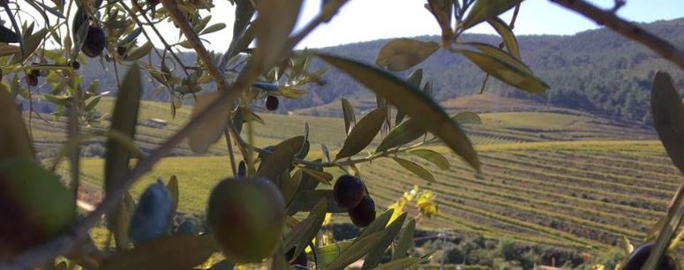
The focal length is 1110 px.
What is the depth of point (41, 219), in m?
0.28
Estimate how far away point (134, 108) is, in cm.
33.5
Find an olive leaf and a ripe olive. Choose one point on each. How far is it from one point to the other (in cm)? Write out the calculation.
Olive leaf: at (409, 104), depth ~ 30.9 cm
Ripe olive: at (246, 218), depth ~ 31.4 cm
Difference across the image ~ 5.6 cm
Depth difference = 31.4 - 30.9 = 0.5 cm
Distance = sqrt(difference across the image**2 + depth difference**2) = sqrt(5.6**2 + 0.5**2) = 5.6 cm
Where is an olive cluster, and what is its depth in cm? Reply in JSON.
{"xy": [354, 199], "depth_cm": 59.6}
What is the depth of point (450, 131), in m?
0.31
